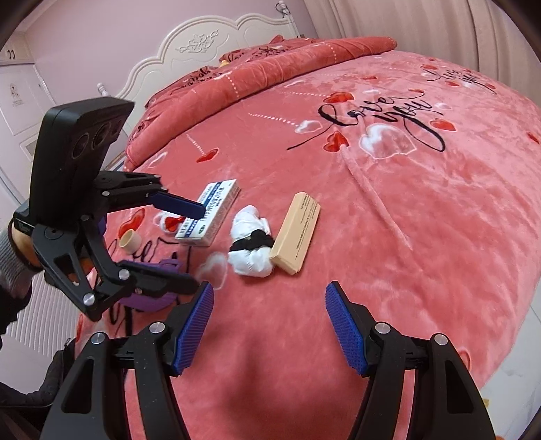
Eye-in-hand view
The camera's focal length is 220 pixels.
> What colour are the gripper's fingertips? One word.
Blue
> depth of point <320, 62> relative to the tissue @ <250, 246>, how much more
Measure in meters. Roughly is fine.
0.59
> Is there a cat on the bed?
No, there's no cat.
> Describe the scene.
A bed with a red, heart-patterned cover has several small items on it, including a crumpled white item with a black band around it, a tan block and a grey and white box. A black gripper with blue fingertips reaches in from the bottom, and another black device is held at the left. A white carved headboard stands at the far end.
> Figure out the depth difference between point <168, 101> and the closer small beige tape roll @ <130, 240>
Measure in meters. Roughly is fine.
0.62
